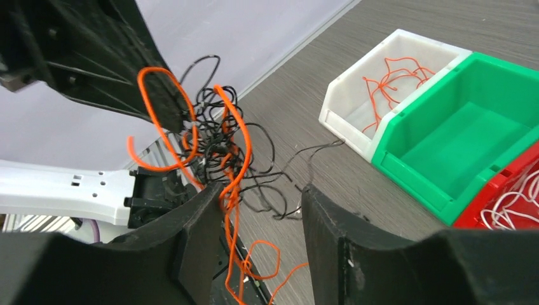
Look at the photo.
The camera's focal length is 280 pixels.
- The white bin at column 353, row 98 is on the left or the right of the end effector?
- Right
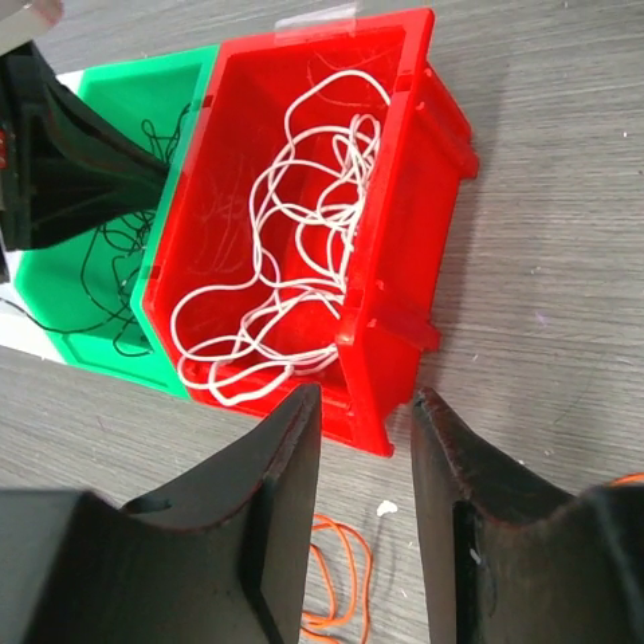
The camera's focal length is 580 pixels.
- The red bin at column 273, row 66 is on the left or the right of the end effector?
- Left
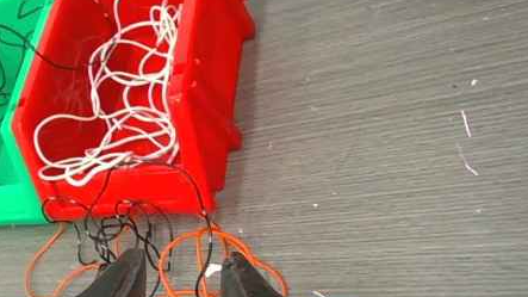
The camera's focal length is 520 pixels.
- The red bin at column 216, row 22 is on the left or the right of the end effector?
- Right
